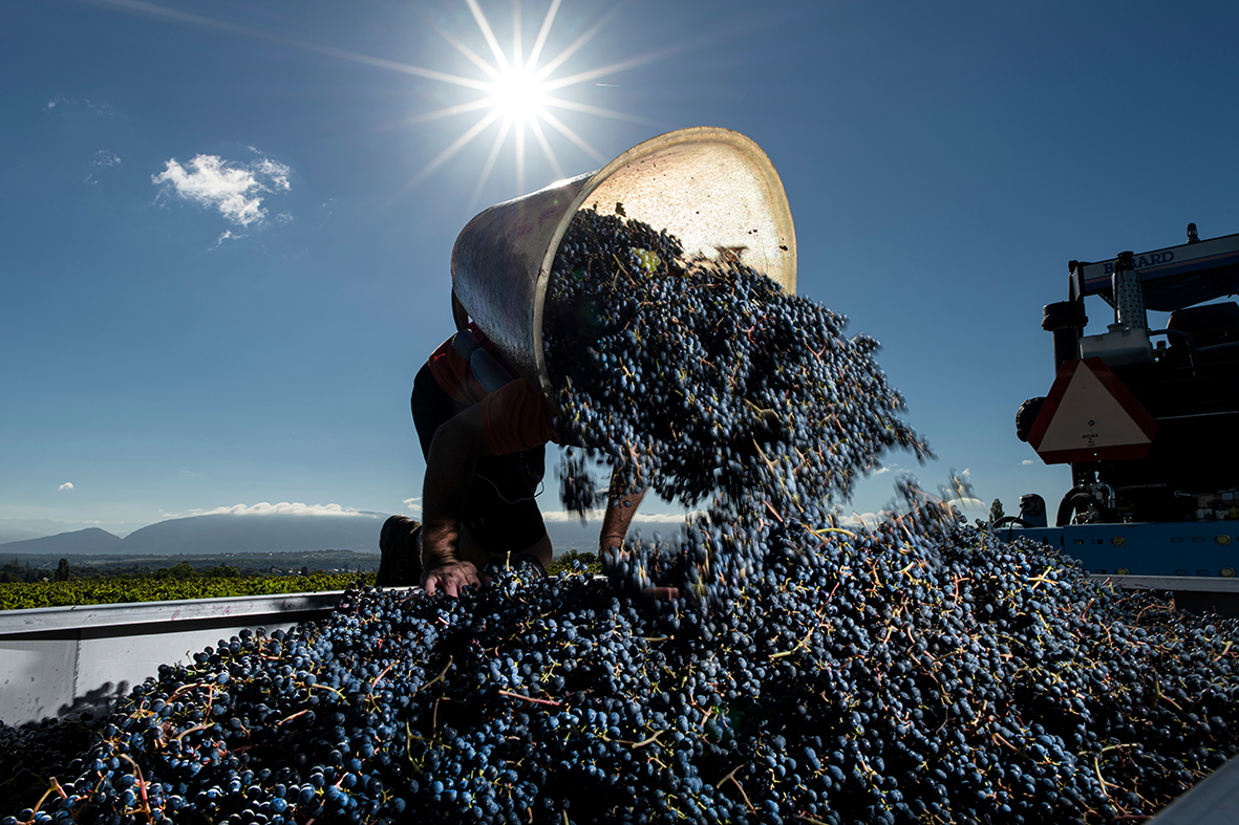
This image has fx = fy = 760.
What's the range from the camera to the harvest worker at 478,475? Report lengths in centimeters.
=> 187
What distance separates the orange warning triangle at 1090,417 from the camera? Report lengths in centimeters.
=> 202
I'd like the distance from the camera to the surface at 1150,499. Report lengths in centimeters.
=> 208
From this vantage point, how far off is the surface at 855,412? Report lengths in centimeters.
=> 135
Report the depth value at the surface at 1094,410. Report lengths in centimeters.
=> 201
Let me know the depth of the surface at 1099,508. Report lengths in centimeters.
=> 205
Could you work out the distance between the orange warning triangle at 1090,417 and the harvest worker at 478,475? Report lengths in centimeters.
=> 161
